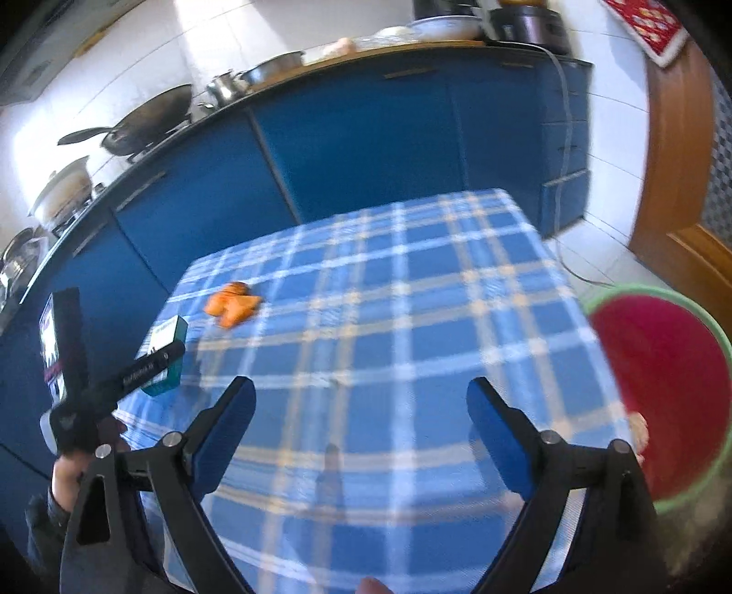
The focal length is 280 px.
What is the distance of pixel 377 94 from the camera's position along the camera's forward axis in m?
0.49

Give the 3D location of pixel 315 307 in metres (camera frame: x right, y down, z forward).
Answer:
(-0.048, 0.005, 0.284)

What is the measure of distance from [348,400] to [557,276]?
218mm

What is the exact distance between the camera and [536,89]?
56.9cm

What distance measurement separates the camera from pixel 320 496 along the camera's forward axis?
0.15 meters

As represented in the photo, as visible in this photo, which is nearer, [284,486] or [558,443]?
[558,443]

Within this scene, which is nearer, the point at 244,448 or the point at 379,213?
the point at 244,448

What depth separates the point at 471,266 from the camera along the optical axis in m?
0.26

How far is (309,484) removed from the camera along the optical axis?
6.32 inches

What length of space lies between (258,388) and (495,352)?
0.657 ft

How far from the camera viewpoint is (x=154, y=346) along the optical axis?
0.26 meters

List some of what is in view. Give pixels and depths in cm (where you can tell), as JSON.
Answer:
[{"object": "orange wrapper", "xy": [234, 304], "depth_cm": 30.4}, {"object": "wooden door", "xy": [677, 159]}, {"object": "box", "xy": [175, 332], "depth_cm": 26.3}]

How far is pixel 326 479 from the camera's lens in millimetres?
160

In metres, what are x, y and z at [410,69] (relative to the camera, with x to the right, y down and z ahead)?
(0.109, -0.532, 0.471)

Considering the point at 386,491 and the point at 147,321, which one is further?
the point at 147,321

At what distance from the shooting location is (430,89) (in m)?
0.52

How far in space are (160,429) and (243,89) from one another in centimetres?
96.0

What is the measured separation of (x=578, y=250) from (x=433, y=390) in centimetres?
118.4
